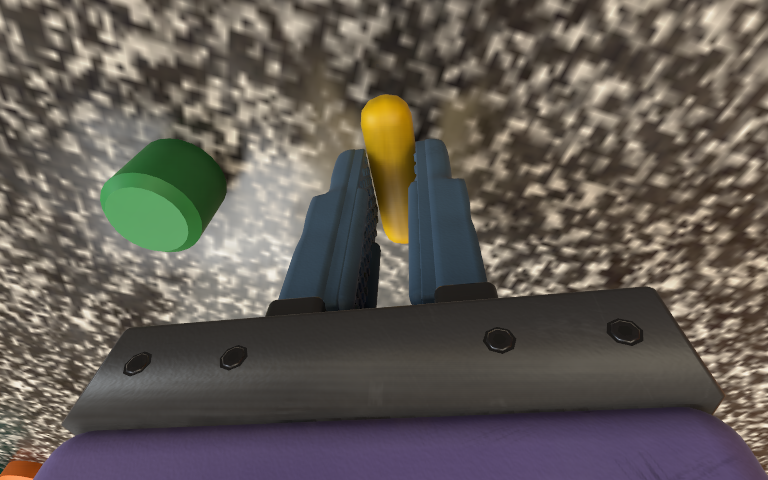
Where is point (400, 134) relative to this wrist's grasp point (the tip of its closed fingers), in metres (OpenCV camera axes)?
(0.001, -0.012, -0.017)

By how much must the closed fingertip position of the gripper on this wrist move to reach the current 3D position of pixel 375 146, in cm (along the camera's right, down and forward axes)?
(-0.7, -0.9, -1.4)

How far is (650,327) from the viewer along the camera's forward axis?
2.28 inches

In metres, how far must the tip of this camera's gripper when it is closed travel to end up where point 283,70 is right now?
0.06

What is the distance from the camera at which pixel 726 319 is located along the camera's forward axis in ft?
0.77

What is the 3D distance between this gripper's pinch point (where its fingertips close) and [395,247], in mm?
64

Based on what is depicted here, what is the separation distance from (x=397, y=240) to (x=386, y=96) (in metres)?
0.06

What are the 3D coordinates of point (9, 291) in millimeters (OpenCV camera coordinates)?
(-228, 31, 243)

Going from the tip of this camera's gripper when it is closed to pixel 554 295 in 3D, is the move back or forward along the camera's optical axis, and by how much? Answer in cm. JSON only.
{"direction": "back", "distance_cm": 8.6}

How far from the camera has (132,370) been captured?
6.8cm

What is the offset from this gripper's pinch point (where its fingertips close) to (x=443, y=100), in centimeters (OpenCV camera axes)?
(1.9, -3.2, 0.8)

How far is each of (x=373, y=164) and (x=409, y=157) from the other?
13 mm

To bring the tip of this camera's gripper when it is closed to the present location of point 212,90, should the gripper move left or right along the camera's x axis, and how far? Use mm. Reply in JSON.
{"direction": "left", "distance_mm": 73}

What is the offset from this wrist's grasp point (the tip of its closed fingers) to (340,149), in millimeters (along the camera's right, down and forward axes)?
(-23, -16, 23)

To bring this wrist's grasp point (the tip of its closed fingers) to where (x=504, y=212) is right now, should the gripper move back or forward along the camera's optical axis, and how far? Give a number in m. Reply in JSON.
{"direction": "forward", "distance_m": 0.041}

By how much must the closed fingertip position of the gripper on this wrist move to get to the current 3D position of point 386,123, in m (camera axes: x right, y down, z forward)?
(-0.004, -0.015, -0.020)

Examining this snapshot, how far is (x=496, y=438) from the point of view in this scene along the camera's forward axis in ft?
0.16

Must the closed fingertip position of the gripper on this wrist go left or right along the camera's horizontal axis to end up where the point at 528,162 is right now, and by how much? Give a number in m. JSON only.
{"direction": "right", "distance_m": 0.059}

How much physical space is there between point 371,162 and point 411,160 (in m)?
0.01

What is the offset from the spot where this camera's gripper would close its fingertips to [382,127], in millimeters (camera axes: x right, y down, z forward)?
(-5, -14, -19)
